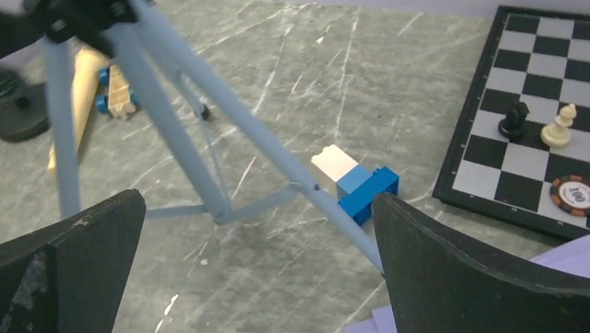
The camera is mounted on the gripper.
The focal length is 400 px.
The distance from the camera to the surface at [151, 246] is 0.42 metres.
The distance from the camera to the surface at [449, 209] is 0.40 metres.
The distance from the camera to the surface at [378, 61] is 0.54 metres.
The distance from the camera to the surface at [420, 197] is 0.41 metres.
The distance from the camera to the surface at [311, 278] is 0.38 metres.
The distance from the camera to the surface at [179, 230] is 0.43 metres.
